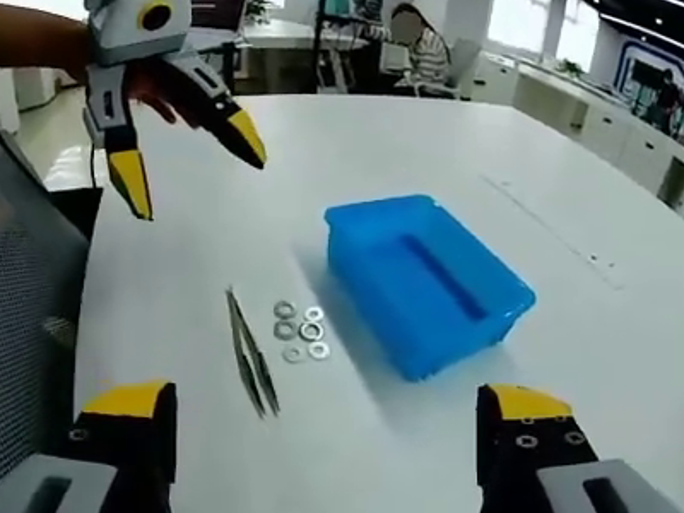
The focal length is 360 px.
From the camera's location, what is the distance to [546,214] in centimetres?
49.5

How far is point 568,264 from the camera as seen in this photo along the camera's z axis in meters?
0.401

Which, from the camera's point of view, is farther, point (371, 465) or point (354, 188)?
point (354, 188)

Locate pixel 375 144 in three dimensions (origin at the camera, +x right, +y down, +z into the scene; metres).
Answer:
(0.059, -0.195, 0.607)

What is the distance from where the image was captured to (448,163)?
58.6cm

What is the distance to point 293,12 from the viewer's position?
3496 millimetres

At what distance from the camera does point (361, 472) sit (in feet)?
0.643

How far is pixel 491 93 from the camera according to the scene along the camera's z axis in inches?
115.29

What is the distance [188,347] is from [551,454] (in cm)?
24.8

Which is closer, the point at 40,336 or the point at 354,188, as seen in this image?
the point at 40,336

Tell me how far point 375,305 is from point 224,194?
24.9 centimetres

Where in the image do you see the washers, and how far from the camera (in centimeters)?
(301,332), 27.8 centimeters

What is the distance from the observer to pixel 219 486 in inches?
6.86

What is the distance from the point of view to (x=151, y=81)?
239 millimetres

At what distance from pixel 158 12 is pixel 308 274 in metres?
0.255

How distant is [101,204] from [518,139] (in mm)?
879

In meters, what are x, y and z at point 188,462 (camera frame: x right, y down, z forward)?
(-0.092, 0.129, 0.181)

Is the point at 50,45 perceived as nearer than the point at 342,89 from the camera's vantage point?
Yes
